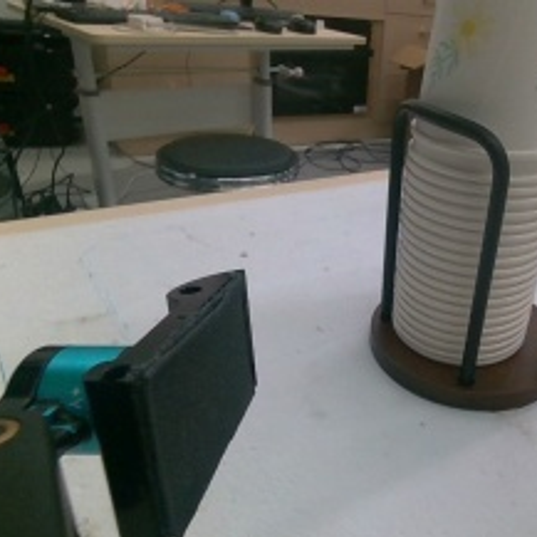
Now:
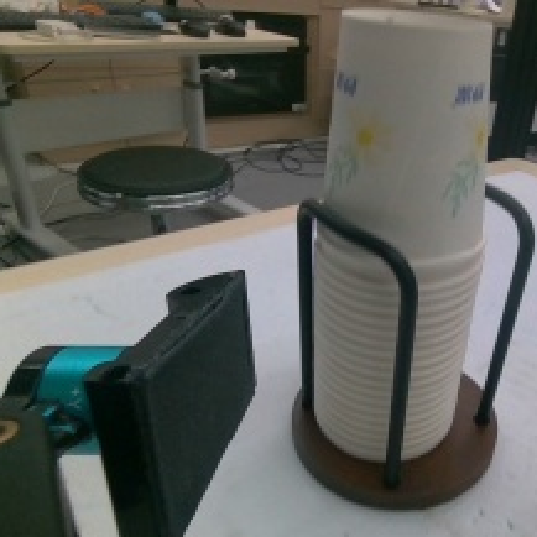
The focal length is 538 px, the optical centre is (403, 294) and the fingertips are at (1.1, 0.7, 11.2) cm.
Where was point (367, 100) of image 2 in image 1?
out of view
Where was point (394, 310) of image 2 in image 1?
[484, 201]
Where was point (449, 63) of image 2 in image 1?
out of view
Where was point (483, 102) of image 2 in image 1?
out of view
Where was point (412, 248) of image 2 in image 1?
[505, 138]
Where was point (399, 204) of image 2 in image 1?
[496, 93]
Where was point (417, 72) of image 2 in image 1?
out of view
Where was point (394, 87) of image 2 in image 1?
out of view
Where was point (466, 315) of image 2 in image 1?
out of view
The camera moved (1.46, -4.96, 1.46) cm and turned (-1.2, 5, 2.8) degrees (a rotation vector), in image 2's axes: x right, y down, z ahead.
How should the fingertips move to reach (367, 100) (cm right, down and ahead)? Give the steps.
In image 1: out of view, so can't triangulate
Estimated depth ≈ 17.6 cm
Right of the camera = (x - centre x) · depth / focal length = (367 - 403) · 17.6 / 538 = -1.2 cm
Down from the camera = (y - centre y) · depth / focal length = (100 - 294) · 17.6 / 538 = -6.3 cm
Offset = (right, down, depth) - fingertips = (-1.2, -6.3, 17.6) - (1.1, 0.7, 11.2) = (-2.3, -7.0, 6.4) cm
Would closing now pinch that exact spot? no
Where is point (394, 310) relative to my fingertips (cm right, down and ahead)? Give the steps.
In image 1: (484, 201)
Lens distortion: small
Corrected for the turn = (484, 201) rotated by (1.2, -5, -2.8) degrees = (432, 188)
Shift in y = 188 - 310 = -122 px
Pixels from centre = 188 - 294 = -106 px
Depth = (focal length · move down - pixels from centre · move ahead) / shift = (538 · (-4.96) - (-106) · 1.46) / (-122) = (-2668.48 - (-154.76)) / (-122) = -2513.72 / (-122) = 20.6 cm
Right of the camera = (x - centre x) · depth / focal length = (394 - 403) · 20.6 / 538 = -0.3 cm
Down from the camera = (y - centre y) · depth / focal length = (310 - 294) · 20.6 / 538 = 0.6 cm
Offset = (right, down, depth) - fingertips = (-0.3, 0.6, 20.6) - (1.1, 0.7, 11.2) = (-1.4, -0.1, 9.4) cm
Would closing now pinch that exact spot? no
